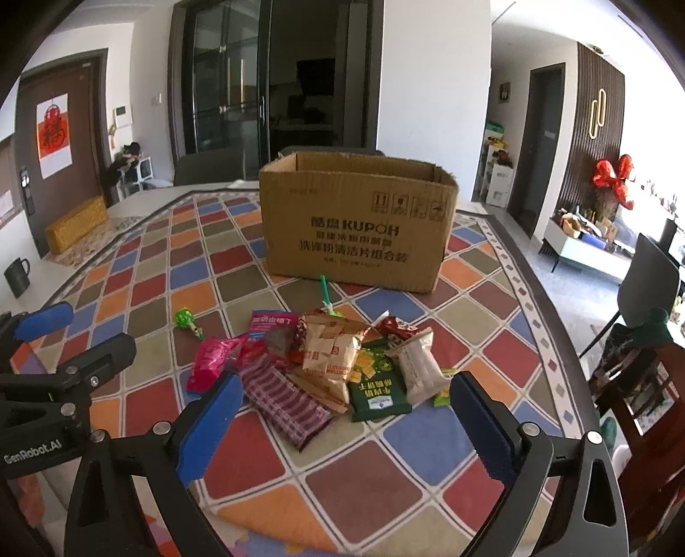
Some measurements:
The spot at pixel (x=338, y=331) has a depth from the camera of 225mm.
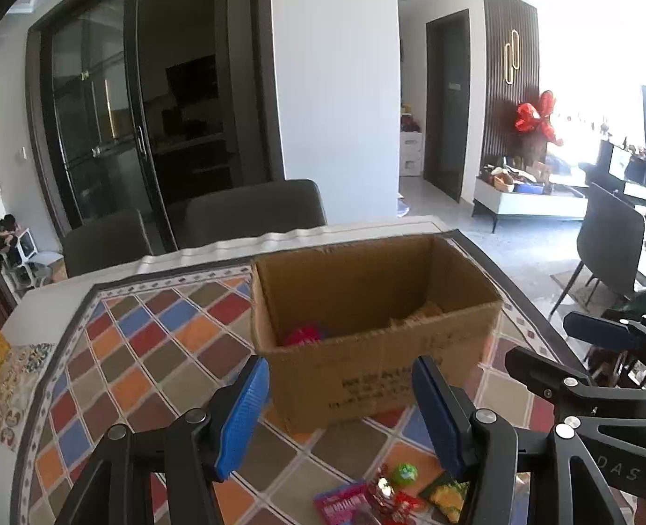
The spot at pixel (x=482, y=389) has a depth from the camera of 304mm.
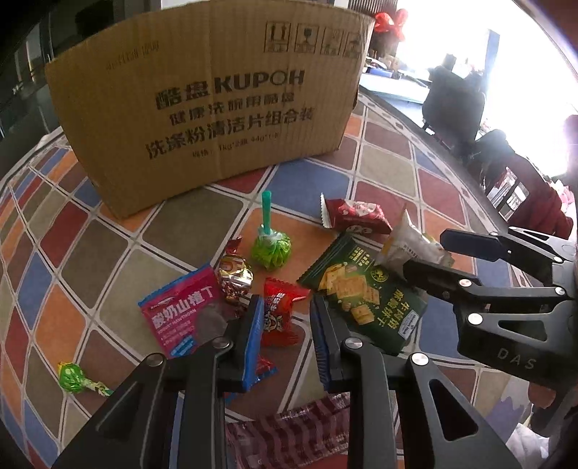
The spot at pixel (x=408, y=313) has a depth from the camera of 127mm.
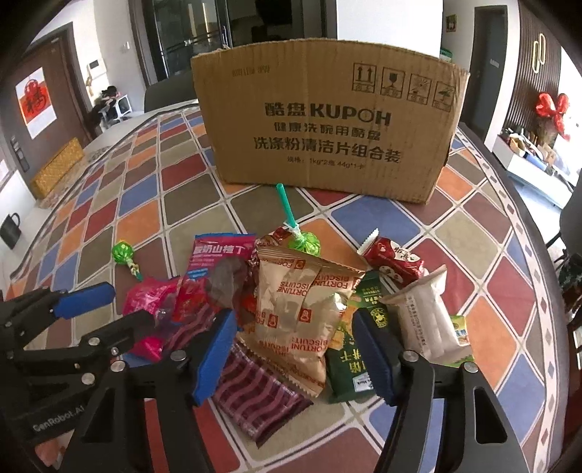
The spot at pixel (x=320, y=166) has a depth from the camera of 199mm.
